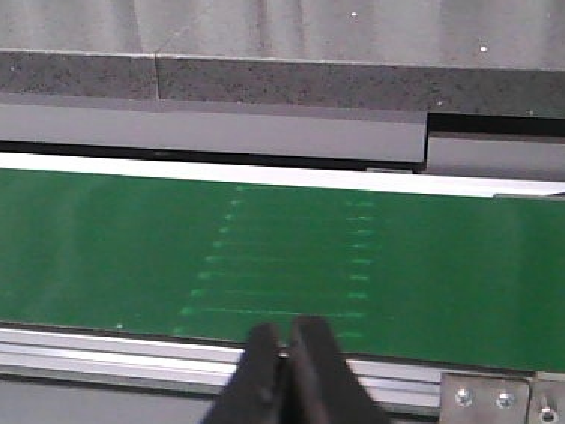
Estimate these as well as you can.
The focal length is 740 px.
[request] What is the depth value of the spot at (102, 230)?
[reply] ~15.5in.
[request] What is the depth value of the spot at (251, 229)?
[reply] ~15.5in.
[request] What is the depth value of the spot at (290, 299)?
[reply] ~13.3in.
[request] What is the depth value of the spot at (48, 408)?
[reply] ~15.0in.
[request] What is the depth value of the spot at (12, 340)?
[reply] ~12.8in.
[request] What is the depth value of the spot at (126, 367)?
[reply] ~12.7in.
